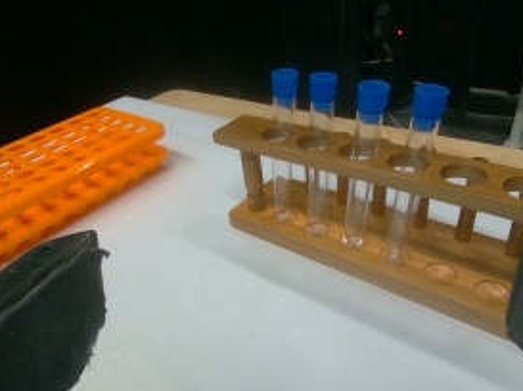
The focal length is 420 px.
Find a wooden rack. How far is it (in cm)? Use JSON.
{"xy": [454, 276], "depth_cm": 25.2}
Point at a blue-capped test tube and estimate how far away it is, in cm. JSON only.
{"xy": [374, 89], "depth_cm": 21.8}
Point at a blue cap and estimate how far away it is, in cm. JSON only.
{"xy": [284, 75], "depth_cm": 25.6}
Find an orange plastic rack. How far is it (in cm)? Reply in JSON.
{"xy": [4, 198], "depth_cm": 33.9}
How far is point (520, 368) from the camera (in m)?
0.214
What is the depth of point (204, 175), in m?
0.422
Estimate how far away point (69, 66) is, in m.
1.196
